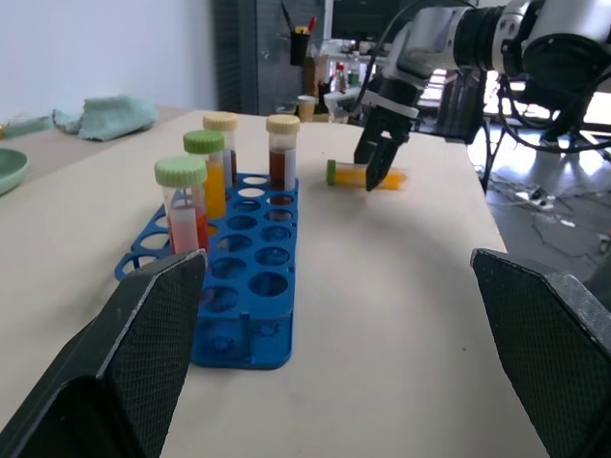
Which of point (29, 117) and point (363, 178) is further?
point (29, 117)

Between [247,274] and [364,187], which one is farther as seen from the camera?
[364,187]

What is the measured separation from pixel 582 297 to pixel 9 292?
381mm

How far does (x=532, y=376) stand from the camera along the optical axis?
0.075 meters

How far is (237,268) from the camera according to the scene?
0.285m

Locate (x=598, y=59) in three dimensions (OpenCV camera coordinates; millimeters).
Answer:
(239, -138, 305)

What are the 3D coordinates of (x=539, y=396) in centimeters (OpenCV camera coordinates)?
(4.6, 3.3, 7.3)

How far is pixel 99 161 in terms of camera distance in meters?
0.586

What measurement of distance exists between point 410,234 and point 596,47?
22.5 centimetres

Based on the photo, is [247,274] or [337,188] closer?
[247,274]

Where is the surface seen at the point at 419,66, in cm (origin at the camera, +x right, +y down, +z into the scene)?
(12.9, -18.5, 42.8)

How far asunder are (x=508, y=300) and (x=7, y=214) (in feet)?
1.677

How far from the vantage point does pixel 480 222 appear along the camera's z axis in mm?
455

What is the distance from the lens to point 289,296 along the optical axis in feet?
0.832

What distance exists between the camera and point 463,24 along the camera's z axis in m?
0.381

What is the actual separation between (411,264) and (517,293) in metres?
0.294

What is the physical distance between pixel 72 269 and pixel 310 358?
233 mm

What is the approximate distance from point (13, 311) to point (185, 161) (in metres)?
0.182

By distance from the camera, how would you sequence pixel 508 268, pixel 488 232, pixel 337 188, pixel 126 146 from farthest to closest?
1. pixel 126 146
2. pixel 337 188
3. pixel 488 232
4. pixel 508 268

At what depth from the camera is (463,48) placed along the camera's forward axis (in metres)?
0.384

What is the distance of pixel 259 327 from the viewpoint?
0.277m

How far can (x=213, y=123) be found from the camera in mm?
372

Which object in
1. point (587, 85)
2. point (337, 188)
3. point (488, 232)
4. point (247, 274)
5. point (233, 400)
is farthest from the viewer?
point (337, 188)
